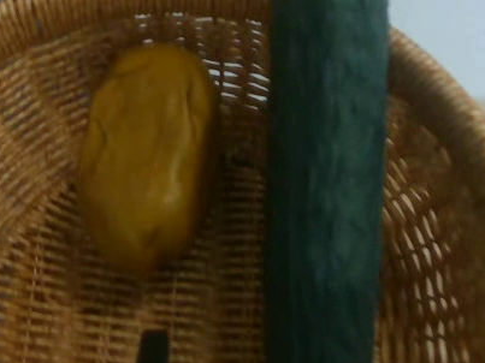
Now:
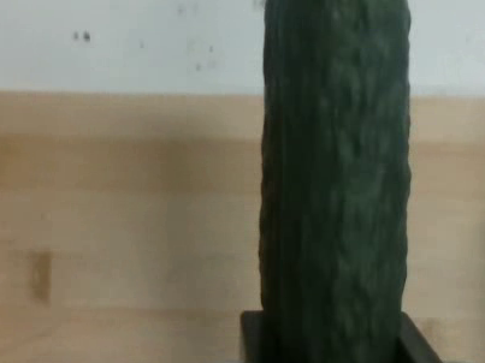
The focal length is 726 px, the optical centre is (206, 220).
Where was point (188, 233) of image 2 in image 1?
out of view
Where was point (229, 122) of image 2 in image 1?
out of view
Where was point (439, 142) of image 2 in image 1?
out of view
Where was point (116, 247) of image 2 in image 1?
out of view
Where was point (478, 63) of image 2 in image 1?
out of view
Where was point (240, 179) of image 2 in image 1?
out of view
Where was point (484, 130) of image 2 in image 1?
out of view
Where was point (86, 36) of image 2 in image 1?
out of view
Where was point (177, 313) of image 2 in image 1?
out of view
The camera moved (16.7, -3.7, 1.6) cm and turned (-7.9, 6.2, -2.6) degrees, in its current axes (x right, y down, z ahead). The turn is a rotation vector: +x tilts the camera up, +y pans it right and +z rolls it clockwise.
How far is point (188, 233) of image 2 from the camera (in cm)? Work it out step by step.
Same point in image 1: out of view, so can't triangulate
Depth by eye ≈ 29.7 cm
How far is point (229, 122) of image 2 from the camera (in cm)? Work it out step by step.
Same point in image 1: out of view, so can't triangulate
Depth by eye ≈ 30.6 cm
